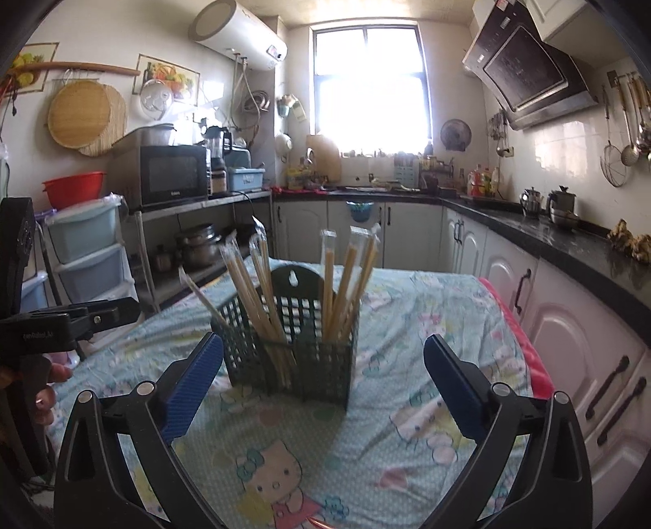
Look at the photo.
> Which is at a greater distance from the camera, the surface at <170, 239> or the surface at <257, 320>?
The surface at <170, 239>.
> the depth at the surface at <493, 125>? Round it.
150 cm.
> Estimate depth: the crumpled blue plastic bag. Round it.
Not in the image.
